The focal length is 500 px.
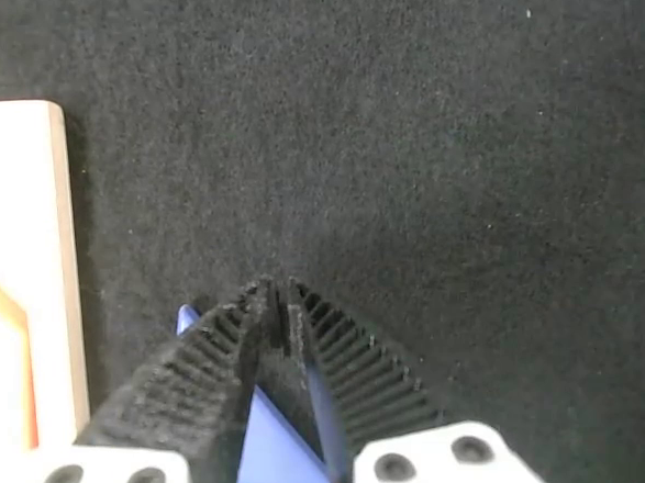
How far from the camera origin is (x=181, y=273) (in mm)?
145

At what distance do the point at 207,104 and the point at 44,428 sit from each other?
103 millimetres

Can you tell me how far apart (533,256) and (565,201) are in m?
0.018

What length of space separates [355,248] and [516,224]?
0.156 feet

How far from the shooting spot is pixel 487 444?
79 mm

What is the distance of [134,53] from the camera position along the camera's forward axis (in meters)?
0.142

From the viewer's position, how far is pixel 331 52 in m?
0.143

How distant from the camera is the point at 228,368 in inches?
3.75

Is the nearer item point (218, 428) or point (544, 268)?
point (218, 428)

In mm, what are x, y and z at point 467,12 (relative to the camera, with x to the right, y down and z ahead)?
(42, -66, 143)

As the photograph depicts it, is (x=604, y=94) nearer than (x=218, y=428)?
No

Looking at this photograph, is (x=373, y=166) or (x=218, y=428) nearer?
(x=218, y=428)

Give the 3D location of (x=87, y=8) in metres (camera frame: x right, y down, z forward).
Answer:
(-0.067, -0.067, 0.141)

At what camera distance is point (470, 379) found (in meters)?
0.149

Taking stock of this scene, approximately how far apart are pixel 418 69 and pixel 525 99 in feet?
0.106

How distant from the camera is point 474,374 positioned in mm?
148

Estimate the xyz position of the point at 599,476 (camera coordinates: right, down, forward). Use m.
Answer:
(0.082, 0.070, 0.151)

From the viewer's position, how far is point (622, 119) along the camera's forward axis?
0.476ft

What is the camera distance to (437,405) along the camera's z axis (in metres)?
0.088

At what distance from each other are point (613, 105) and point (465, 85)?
0.142 ft
